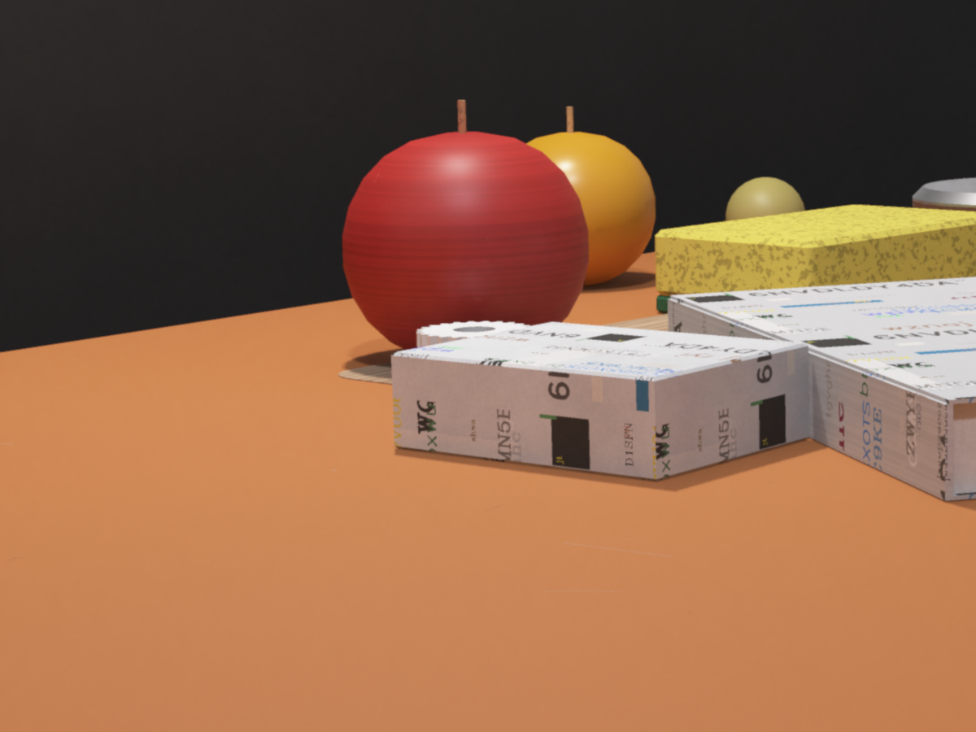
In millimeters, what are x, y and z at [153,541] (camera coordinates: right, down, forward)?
(-75, 39, 592)

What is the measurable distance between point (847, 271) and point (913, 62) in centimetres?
69.8

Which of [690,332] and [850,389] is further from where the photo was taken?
[690,332]

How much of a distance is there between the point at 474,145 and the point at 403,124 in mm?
453

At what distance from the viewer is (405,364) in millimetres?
690

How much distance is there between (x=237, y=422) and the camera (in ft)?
2.443

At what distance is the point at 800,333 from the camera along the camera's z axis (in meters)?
0.718

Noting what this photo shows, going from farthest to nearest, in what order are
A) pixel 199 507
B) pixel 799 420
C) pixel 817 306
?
pixel 817 306, pixel 799 420, pixel 199 507

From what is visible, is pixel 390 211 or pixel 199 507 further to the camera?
pixel 390 211

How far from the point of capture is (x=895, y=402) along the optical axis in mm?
635

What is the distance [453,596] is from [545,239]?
293mm

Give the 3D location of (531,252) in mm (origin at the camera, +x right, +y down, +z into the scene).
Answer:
(13, -35, 809)

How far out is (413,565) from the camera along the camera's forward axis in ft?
1.840

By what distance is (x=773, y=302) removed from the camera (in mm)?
783

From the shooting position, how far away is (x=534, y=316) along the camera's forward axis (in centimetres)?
81.9

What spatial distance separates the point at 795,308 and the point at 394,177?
0.134 metres

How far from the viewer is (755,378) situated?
0.671 m
